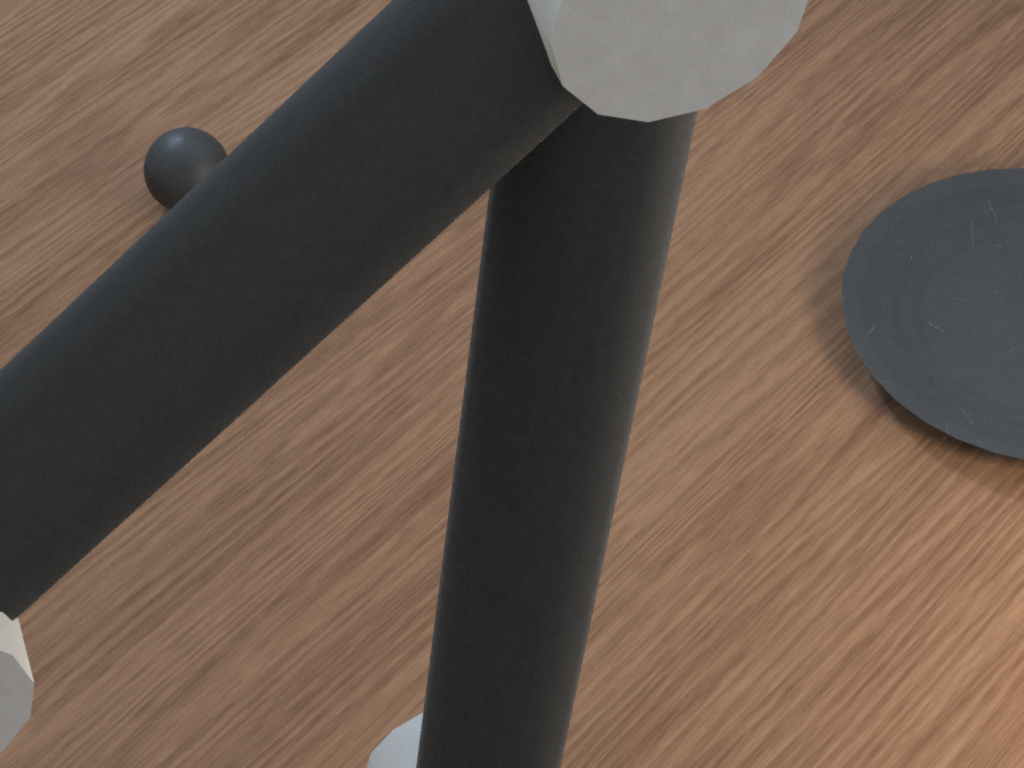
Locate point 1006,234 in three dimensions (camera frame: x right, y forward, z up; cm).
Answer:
(32.5, 149.4, 9.8)

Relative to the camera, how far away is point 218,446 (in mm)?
1388

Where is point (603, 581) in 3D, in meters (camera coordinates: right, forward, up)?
(0.053, 1.319, -0.114)

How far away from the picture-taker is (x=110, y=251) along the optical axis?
4.917 feet

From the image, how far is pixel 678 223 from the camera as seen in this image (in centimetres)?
151.2

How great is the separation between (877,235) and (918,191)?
0.050 metres

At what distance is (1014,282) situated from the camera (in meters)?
1.468

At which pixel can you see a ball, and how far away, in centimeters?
(180,163), 147.9 centimeters

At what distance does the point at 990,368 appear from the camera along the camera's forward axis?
1.420 metres

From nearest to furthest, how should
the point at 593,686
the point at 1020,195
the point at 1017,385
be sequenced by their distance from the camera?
1. the point at 593,686
2. the point at 1017,385
3. the point at 1020,195

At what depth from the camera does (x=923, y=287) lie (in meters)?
1.464

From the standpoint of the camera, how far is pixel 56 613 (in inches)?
51.45

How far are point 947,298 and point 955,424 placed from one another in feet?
0.388

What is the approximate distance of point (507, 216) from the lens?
2.380 feet

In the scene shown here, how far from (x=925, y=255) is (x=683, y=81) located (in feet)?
2.792

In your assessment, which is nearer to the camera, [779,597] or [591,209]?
[591,209]

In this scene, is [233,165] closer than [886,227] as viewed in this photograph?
Yes

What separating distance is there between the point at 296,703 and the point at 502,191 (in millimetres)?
604
